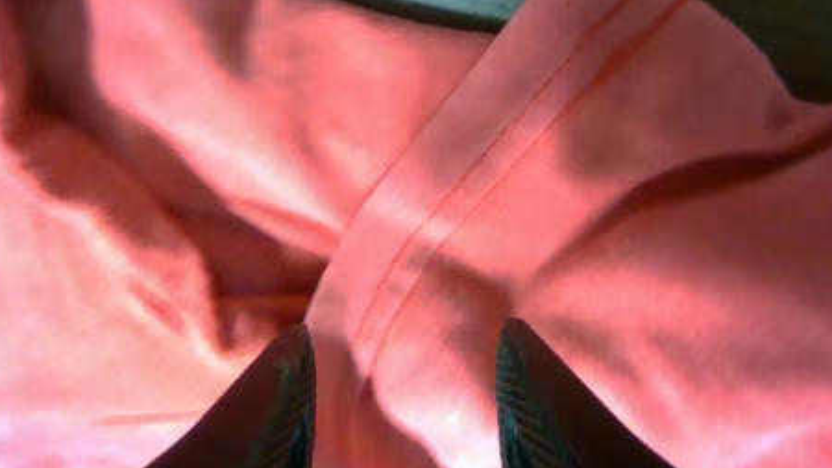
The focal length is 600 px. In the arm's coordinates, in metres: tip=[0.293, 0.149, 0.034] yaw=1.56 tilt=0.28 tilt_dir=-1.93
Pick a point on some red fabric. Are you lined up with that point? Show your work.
Red fabric: pixel (154, 154)
Spot straight below the gripper: (440, 274)
Gap right in the image ~ -0.063 m
Gap up in the image ~ 0.020 m
Image right, in the arm's axes = (cos(yaw), sin(yaw)) = (cos(1.56), sin(1.56)) = (0.011, 1.000)
Image up, in the arm's axes = (-sin(yaw), cos(yaw)) = (-1.000, 0.011)
Move = gap right * image right + gap up * image up = -0.063 * (0.011, 1.000) + 0.020 * (-1.000, 0.011) = (-0.021, -0.063) m
Goal = tip + move = (0.293, 0.149) + (-0.021, -0.063) = (0.272, 0.086) m
Length of the move = sqrt((-0.021)**2 + (-0.063)**2) = 0.066 m
Lined up (within 0.02 m)? 0.066 >= 0.02, so no
